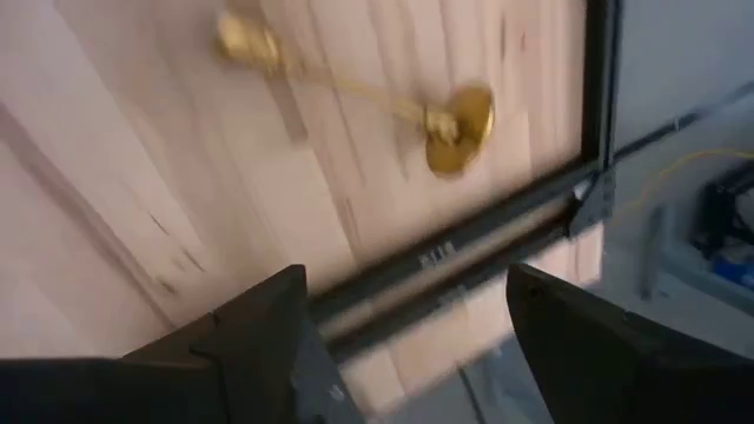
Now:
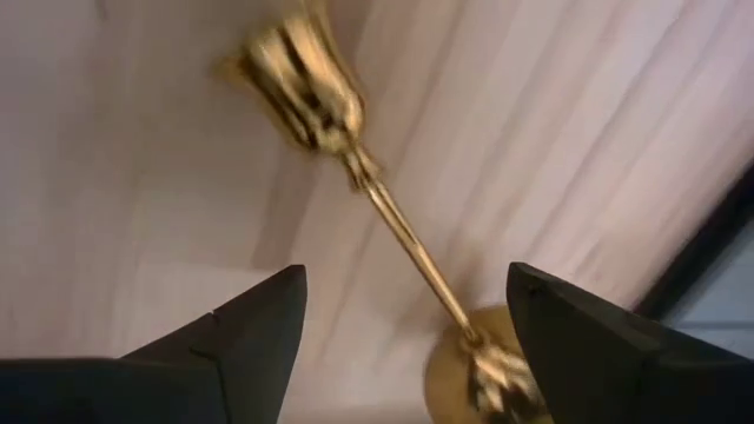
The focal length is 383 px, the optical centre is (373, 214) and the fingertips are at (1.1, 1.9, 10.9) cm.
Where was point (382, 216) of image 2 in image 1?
[340, 92]
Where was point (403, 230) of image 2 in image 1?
[359, 91]
